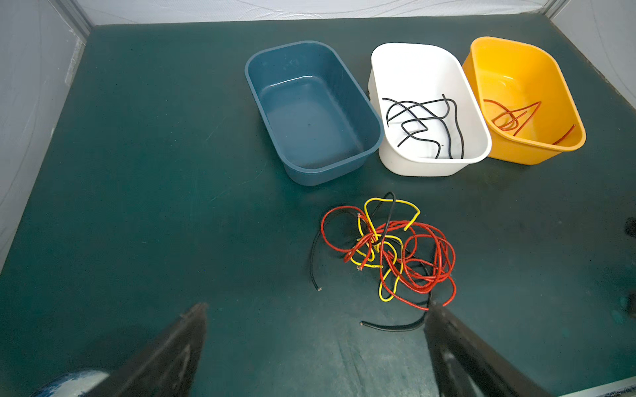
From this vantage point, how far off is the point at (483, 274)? 31.8 cm
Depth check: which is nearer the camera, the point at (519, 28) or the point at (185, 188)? The point at (185, 188)
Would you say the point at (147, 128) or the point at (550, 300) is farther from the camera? The point at (147, 128)
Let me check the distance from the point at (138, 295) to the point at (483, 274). 46.7 cm
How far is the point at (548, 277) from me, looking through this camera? 32.0 cm
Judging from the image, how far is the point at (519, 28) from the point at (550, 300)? 63.8 cm
